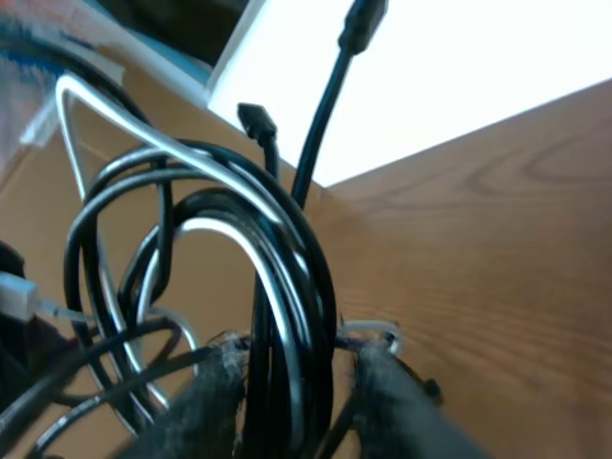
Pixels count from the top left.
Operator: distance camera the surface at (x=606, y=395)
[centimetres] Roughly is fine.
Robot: 31
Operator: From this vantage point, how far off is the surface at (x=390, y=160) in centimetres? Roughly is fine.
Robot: 80
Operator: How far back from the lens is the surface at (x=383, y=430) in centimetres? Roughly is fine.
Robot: 7
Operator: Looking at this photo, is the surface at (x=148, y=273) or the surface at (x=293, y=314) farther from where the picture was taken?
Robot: surface at (x=148, y=273)
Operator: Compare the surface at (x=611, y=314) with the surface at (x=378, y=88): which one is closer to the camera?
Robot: surface at (x=611, y=314)
